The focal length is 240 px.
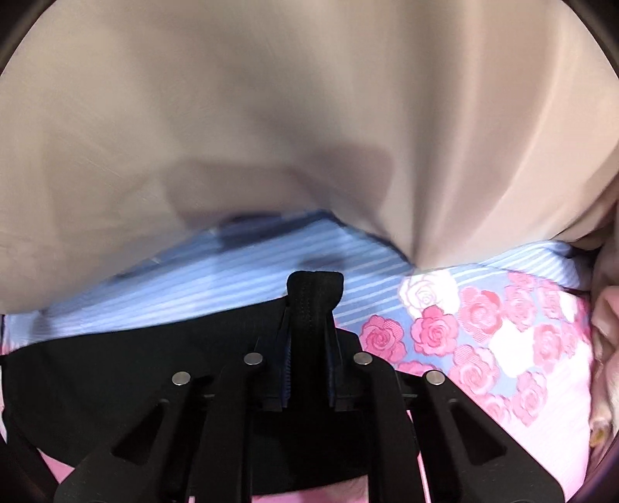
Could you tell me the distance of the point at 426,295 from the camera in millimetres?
136

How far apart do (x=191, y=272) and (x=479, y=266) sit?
0.696 feet

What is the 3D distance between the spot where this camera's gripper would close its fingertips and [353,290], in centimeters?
3.3

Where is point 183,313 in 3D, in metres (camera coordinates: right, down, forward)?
(-0.094, 0.045, 0.152)

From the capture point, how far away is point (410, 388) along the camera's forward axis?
2.54 inches

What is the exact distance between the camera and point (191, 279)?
0.522 ft

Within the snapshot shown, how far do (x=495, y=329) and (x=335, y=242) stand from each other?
5.06 inches

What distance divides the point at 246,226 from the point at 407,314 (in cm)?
12.7

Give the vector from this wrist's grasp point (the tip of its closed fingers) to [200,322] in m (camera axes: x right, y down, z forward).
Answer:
(-0.070, 0.007, 0.003)

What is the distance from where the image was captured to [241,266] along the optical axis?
15.9 centimetres

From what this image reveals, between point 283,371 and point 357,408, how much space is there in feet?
0.090

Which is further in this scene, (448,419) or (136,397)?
(136,397)

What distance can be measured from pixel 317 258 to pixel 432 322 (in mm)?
86

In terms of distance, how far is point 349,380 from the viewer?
0.068 meters

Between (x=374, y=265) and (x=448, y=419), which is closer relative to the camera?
(x=448, y=419)

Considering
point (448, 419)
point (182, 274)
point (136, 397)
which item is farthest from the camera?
point (182, 274)

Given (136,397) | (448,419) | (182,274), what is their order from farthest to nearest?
(182,274) > (136,397) > (448,419)

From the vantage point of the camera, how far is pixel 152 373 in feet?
0.376

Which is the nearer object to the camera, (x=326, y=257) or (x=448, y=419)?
(x=448, y=419)

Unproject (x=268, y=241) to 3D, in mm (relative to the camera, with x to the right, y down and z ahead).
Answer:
(-30, -8, 166)

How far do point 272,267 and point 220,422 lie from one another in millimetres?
116

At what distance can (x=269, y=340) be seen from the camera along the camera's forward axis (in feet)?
0.291

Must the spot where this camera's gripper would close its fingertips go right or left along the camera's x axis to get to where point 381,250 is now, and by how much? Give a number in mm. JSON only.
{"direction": "right", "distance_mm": 46}

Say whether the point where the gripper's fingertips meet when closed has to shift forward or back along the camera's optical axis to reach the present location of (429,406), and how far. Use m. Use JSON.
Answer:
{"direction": "back", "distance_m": 0.076}

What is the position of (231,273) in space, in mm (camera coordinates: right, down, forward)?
(-55, 15, 158)

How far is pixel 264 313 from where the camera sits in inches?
5.36

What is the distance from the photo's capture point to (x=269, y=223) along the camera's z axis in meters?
0.173
